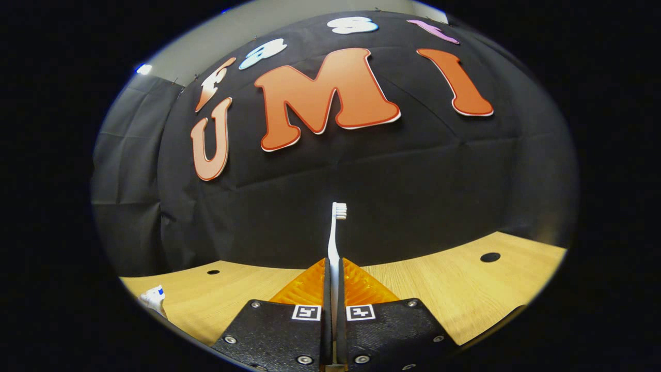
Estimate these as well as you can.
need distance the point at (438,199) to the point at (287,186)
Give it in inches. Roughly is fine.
15 in

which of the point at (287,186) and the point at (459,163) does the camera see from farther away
the point at (287,186)

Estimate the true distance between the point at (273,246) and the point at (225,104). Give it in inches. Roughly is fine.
24 in

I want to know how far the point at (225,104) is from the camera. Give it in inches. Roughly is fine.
18 in

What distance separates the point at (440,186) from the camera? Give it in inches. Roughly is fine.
13 in

